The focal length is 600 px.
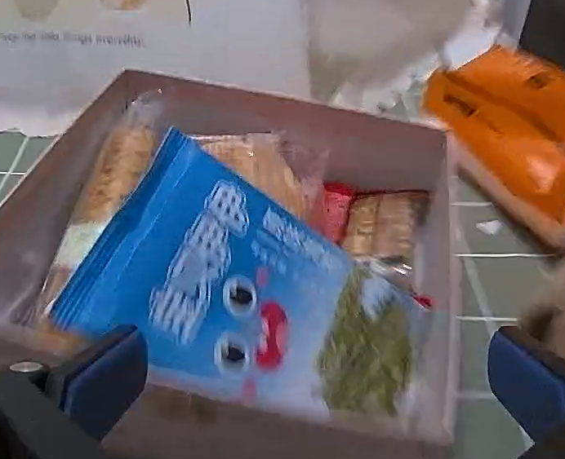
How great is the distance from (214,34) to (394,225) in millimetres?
185

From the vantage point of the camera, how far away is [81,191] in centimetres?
31.0

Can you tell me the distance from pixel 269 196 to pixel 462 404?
0.132 meters

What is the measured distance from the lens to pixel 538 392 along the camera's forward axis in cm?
10.2

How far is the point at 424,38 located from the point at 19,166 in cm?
40.2

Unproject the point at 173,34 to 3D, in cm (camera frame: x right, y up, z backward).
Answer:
(-7.6, 13.3, -40.0)

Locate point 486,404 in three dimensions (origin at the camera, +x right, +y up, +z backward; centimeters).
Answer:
(9.5, -8.4, -26.7)

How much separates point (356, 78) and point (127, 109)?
212 millimetres

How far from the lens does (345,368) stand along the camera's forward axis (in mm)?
231

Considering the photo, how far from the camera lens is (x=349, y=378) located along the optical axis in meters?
0.230

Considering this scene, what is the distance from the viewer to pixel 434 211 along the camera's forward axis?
0.312m

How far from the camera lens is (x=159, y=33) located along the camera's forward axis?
40.0 cm

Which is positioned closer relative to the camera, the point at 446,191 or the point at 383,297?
the point at 383,297

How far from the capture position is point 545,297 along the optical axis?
247 millimetres

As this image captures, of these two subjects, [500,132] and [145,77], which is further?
[500,132]

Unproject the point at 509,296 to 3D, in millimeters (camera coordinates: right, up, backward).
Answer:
(127, -39, -324)

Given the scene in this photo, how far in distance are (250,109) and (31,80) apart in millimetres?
181

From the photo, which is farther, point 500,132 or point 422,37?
point 422,37

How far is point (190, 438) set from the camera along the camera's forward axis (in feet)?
0.673

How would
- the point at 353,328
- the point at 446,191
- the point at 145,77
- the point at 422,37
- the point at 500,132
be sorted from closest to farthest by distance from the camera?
1. the point at 353,328
2. the point at 446,191
3. the point at 145,77
4. the point at 500,132
5. the point at 422,37

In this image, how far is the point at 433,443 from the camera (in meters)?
0.182

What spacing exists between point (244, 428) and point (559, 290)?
0.145 metres

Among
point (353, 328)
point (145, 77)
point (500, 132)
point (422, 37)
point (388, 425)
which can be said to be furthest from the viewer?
point (422, 37)
